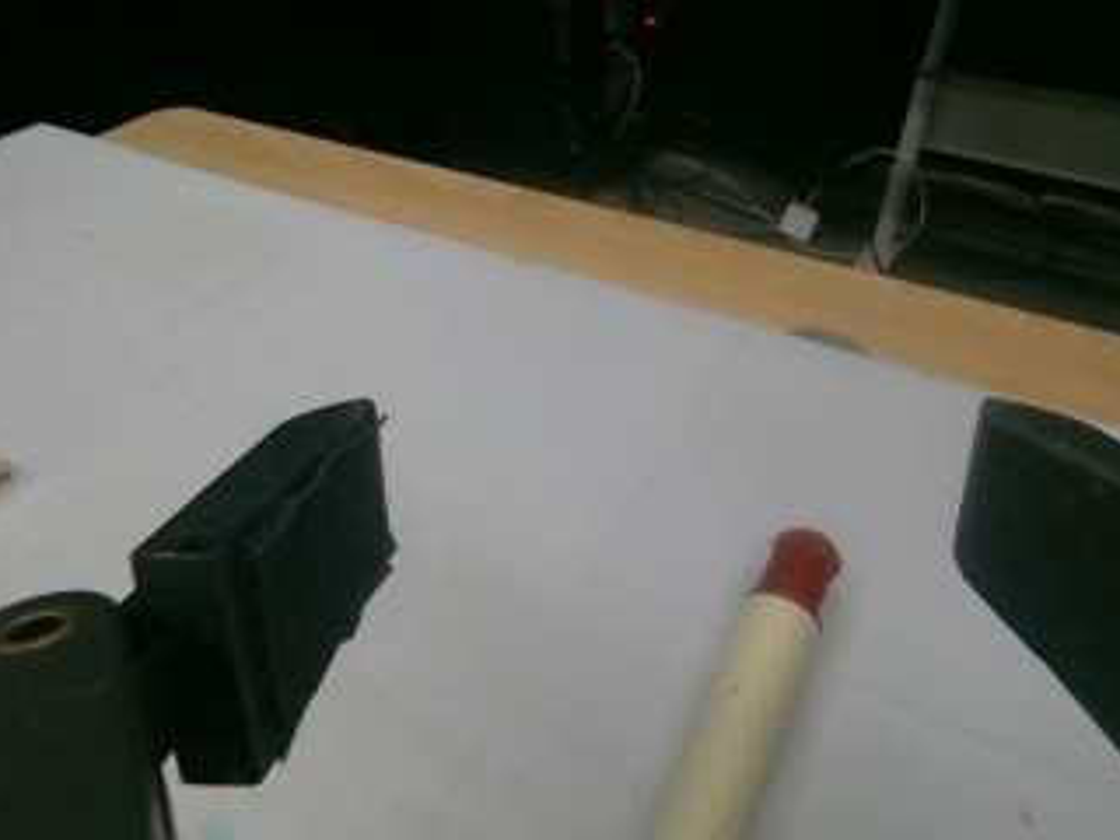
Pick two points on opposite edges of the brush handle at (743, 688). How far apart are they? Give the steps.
Physical size ≈ 2.1 cm
Edge pixels: (714, 677), (789, 706)
Size in pixels = √((789 − 714)² + (706 − 677)²) = 80 px
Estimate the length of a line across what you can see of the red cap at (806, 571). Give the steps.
Physical size ≈ 1.7 cm
Edge pixels: (771, 557), (826, 580)
Size in pixels = √((826 − 771)² + (580 − 557)²) = 60 px
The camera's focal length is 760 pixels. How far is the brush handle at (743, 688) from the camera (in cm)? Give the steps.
Depth = focal length × physical size ÷ size in pixels = 760 × 2.1 ÷ 80 = 19.9 cm
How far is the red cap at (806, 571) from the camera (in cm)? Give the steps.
Depth = focal length × physical size ÷ size in pixels = 760 × 1.7 ÷ 60 = 21.5 cm
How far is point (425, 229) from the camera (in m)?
0.445
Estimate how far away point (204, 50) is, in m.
1.231
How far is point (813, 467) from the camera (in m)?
0.284
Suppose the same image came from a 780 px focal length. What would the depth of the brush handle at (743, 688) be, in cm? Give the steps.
Depth = focal length × physical size ÷ size in pixels = 780 × 2.1 ÷ 80 = 20.5 cm
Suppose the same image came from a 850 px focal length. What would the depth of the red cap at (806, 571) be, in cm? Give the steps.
Depth = focal length × physical size ÷ size in pixels = 850 × 1.7 ÷ 60 = 24.1 cm
